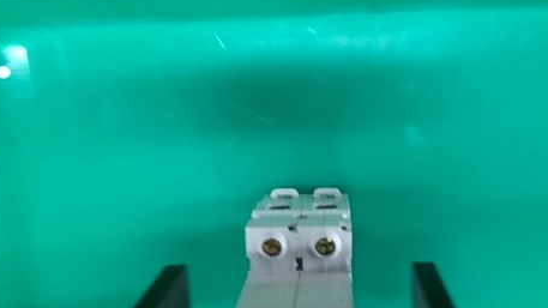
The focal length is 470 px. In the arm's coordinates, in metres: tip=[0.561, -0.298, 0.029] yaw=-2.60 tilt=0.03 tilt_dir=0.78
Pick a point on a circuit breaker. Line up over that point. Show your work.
Circuit breaker: at (300, 294)
Where the gripper would land: (299, 278)
Error right in the image ~ 0.002 m
Error up in the image ~ 0.006 m, ignoring height (the point only appears below the landing spot because of the viewpoint)
Image right, in the arm's axes = (cos(yaw), sin(yaw)) = (cos(-2.60), sin(-2.60)) = (-0.857, -0.516)
Image up, in the arm's axes = (-sin(yaw), cos(yaw)) = (0.516, -0.857)
Move = error right * image right + error up * image up = 0.002 * (-0.857, -0.516) + 0.006 * (0.516, -0.857) = (0.001, -0.006) m
Goal = tip + move = (0.561, -0.298) + (0.001, -0.006) = (0.562, -0.304) m
Length of the move = sqrt(0.001**2 + (-0.006)**2) = 0.006 m
Lined up to begin with (within 0.02 m)? 0.006 < 0.02, so yes
